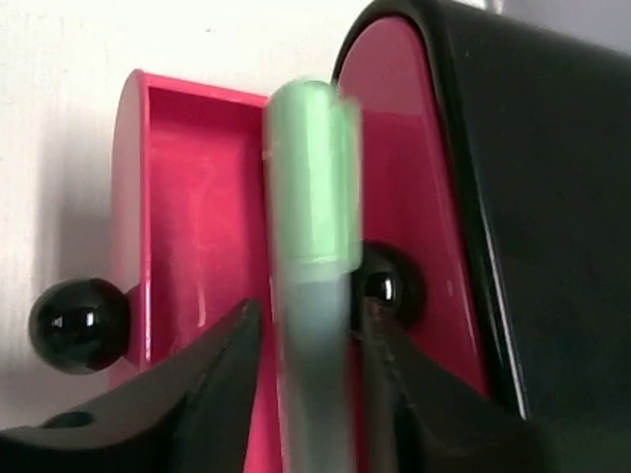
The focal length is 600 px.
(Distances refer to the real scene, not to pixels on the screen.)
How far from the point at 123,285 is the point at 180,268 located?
29 millimetres

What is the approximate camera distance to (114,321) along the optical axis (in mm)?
184

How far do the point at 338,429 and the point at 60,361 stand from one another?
86mm

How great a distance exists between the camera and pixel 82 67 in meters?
0.311

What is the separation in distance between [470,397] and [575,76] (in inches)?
5.79

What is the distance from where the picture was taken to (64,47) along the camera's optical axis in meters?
0.309

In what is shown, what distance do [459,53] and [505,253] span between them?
60mm

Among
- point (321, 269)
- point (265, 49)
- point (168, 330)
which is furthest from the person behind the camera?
point (265, 49)

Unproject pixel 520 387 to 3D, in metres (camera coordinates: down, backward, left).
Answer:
(0.037, -0.142, -0.050)

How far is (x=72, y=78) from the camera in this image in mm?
307

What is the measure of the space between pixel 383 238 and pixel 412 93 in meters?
0.044

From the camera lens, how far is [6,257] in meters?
0.267

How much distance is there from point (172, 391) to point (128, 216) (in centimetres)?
12.2

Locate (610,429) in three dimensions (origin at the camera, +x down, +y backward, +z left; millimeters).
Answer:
(11, -33, -17)

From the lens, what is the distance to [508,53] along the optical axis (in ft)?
0.595

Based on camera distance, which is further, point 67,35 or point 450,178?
point 67,35

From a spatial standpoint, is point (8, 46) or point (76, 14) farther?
point (76, 14)

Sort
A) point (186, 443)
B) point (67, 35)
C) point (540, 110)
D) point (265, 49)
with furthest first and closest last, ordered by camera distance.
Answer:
point (265, 49) > point (67, 35) > point (540, 110) > point (186, 443)

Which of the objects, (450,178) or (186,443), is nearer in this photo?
(186,443)

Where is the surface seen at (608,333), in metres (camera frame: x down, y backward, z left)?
(0.027, -0.163, -0.082)

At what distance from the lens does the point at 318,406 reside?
0.513 ft

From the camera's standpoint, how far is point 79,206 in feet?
0.949

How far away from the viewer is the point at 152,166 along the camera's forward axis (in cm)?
23.0
